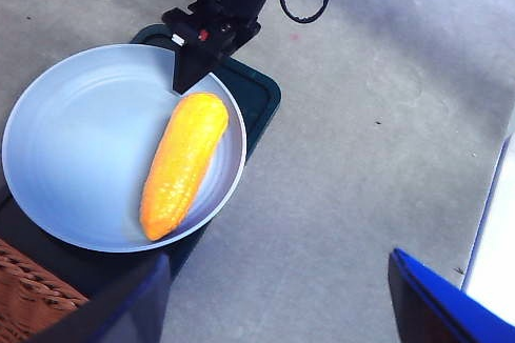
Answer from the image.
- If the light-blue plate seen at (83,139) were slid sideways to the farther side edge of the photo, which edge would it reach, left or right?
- right
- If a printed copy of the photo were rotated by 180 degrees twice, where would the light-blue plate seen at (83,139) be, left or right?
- left
